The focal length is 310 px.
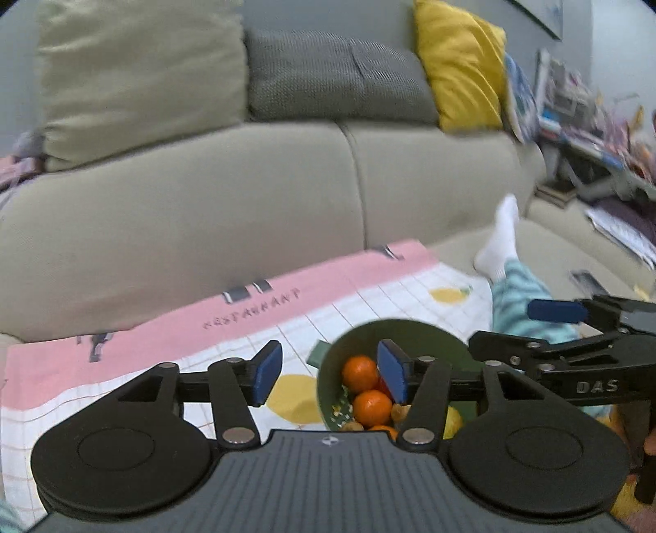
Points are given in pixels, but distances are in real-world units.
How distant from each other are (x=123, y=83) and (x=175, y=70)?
96 millimetres

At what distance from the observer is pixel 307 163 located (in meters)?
0.55

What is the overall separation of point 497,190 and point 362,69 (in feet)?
1.81

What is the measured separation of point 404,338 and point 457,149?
0.60 metres

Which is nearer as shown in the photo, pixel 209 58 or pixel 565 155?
pixel 209 58

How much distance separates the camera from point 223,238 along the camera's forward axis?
498 mm

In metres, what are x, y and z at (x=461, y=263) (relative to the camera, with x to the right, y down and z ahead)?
(0.288, -0.024, 0.628)

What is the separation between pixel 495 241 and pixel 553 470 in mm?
641

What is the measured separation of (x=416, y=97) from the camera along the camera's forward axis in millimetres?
632

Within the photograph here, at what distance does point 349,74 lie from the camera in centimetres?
54.3

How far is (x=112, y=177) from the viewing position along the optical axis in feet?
1.30

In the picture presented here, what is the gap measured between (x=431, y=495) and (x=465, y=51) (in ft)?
3.12

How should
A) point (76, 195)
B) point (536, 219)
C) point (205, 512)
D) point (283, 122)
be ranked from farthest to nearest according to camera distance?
point (536, 219)
point (283, 122)
point (76, 195)
point (205, 512)

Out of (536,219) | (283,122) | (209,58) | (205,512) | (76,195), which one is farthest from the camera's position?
(536,219)

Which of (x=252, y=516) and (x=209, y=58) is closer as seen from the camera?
(x=252, y=516)

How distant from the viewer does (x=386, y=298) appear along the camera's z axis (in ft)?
1.66

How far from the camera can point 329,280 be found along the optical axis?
536 mm

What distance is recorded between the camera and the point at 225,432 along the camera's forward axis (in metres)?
0.06

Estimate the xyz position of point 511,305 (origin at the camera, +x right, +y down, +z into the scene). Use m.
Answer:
(0.273, 0.047, 0.399)

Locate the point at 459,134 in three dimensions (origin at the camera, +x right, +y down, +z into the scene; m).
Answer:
(0.361, -0.389, 0.732)

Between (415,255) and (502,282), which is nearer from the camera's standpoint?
(502,282)

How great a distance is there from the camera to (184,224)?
1.515ft

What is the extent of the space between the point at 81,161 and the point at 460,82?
2.928 feet
